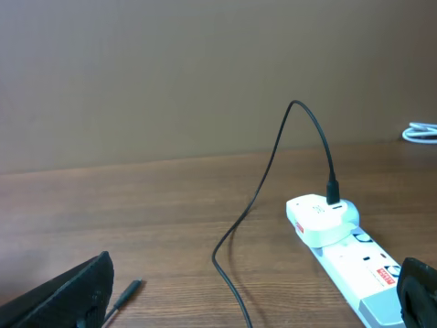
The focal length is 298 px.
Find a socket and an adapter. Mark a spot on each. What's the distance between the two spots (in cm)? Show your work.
Socket: at (359, 265), depth ≈ 29.6 cm
Adapter: at (323, 218), depth ≈ 31.9 cm
Gap across the image ≈ 5.3 cm
Depth gap = 31.9 − 29.6 = 2.3 cm
Straight-line distance = √(gap across the image² + depth gap²) = √(5.3² + 2.3²) = 5.8 cm
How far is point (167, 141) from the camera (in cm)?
62.9
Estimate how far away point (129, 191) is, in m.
0.532
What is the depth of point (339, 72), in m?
0.567
